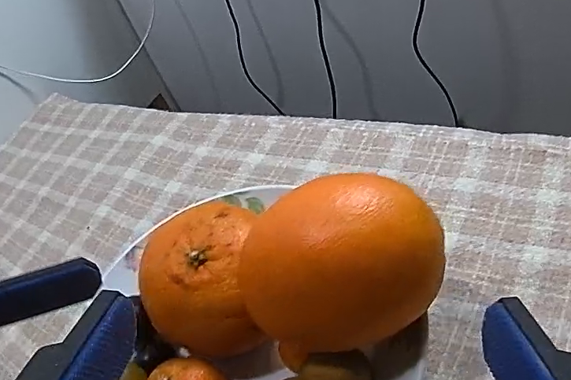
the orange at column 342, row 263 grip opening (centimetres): 7.2
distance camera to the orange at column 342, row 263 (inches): 6.0
